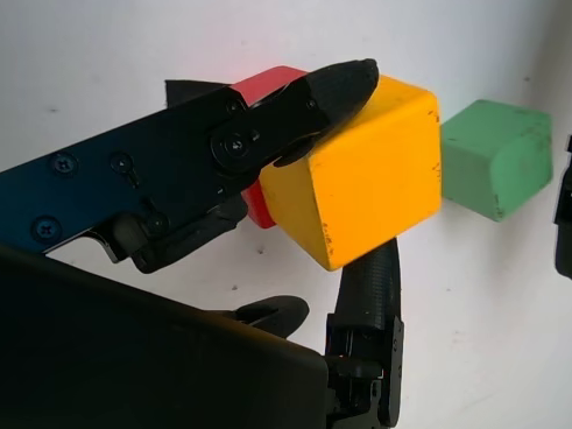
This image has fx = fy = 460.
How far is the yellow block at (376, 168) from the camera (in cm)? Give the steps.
Actual size ~ 6.3 cm
Edges: (293, 237), (438, 118)
Apparent size = sqrt((438 - 293)**2 + (237 - 118)**2) = 188 px
Depth = focal length * actual size / apparent size = 460 * 6.3 / 188 = 15.4 cm
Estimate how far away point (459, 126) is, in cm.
27.2
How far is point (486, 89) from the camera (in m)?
0.286
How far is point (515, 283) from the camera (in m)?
0.401
